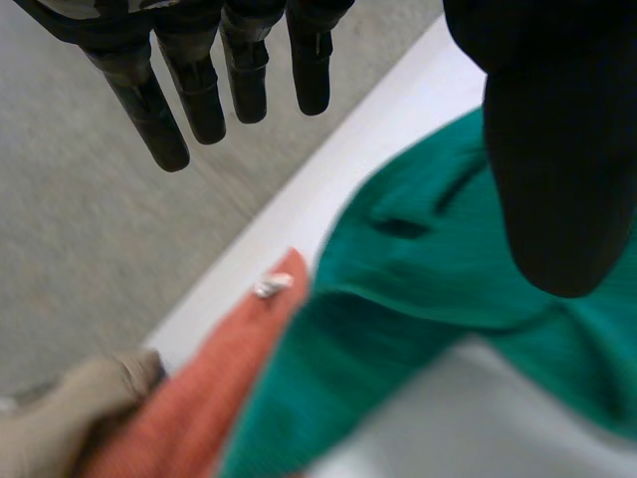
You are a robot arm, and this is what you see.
[request] Between the surface at (107, 147) and the surface at (289, 312), which is further from where the shot was taken?
[reply] The surface at (107, 147) lies farther out.
[request] Which is closer to where the photo was taken from, the surface at (17, 82) or the surface at (500, 412)?
[reply] The surface at (500, 412) is closer to the camera.
[request] What is the distance between the surface at (261, 167) and the surface at (289, 312), measured point to point in centimeters?
[reply] Looks like 43.1 cm.
[request] Between the surface at (317, 202) and the surface at (107, 147), what's the distance in centimeters?
[reply] The distance is about 32.8 cm.
[request] Which of the surface at (496, 463) and the surface at (261, 167) is at the front, depth-wise?
[reply] The surface at (496, 463) is in front.
[request] From this vantage point, how far off is the surface at (317, 202) in centimeters?
[reply] The camera is 52.5 cm from the surface at (317, 202).
[request] What's the straight distance from the surface at (17, 82) over to the surface at (500, 412) in centimeters?
[reply] About 66.7 cm, straight-line.
